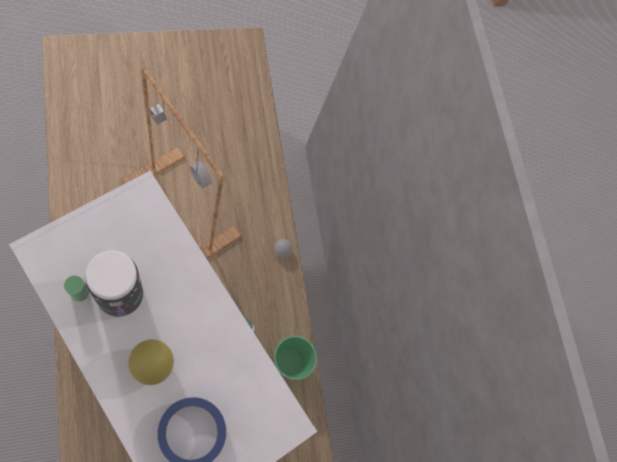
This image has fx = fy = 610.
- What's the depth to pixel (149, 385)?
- 0.91 m
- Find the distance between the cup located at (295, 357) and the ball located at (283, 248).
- 0.25 m
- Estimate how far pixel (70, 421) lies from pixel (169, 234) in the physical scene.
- 0.54 m
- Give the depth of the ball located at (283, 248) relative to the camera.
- 1.42 m
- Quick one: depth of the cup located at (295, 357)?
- 1.38 m
